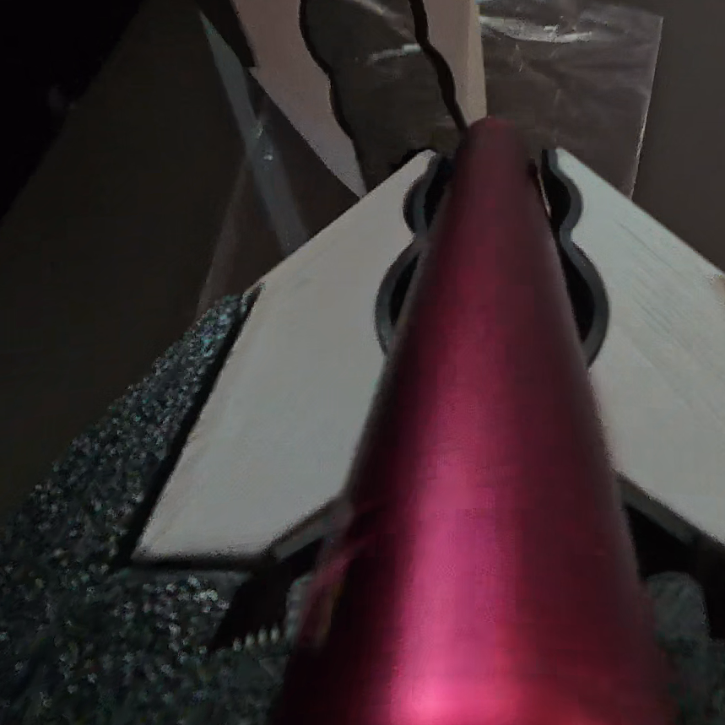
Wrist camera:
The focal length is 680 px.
The distance between the lens and the magenta screwdriver located at column 462, row 512 is 5 centimetres.
The distance between the lens and the spot at pixel column 624, row 281 is 9 centimetres.
The distance between the lens and the spot at pixel column 518, row 559 is 5 centimetres.
The distance between the lens and the spot at pixel column 75, row 129 is 31 centimetres.
The distance between the lens and the spot at pixel column 97, row 492 is 8 centimetres.
The distance between the lens and the spot at pixel column 468, row 37 is 22 centimetres.
